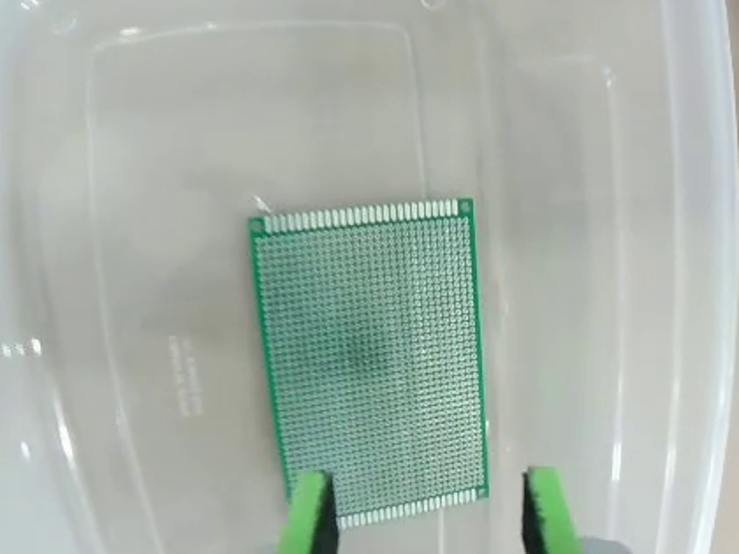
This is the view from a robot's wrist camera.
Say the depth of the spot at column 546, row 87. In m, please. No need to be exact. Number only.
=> 0.23
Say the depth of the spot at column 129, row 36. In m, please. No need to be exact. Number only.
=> 0.19
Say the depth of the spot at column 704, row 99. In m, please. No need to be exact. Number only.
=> 0.13
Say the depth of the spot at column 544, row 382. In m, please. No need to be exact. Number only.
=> 0.24
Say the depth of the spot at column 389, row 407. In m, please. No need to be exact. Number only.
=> 0.23
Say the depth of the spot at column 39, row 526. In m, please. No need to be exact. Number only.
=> 0.21
